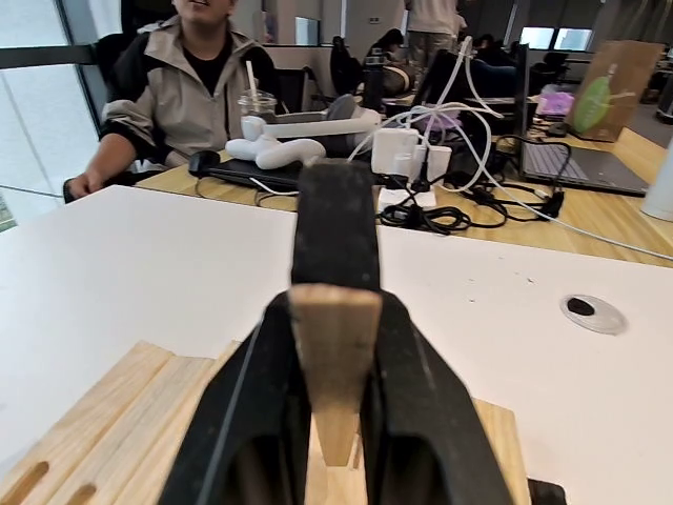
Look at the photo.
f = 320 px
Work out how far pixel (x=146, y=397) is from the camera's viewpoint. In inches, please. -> 8.5 inches
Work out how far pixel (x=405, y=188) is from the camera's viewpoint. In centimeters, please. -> 49.4 centimeters
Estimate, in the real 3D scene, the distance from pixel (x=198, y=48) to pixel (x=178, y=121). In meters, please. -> 0.216 meters
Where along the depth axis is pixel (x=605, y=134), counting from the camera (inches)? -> 38.8 inches
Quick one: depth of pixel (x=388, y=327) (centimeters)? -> 7.1 centimeters
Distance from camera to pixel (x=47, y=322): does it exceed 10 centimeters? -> Yes
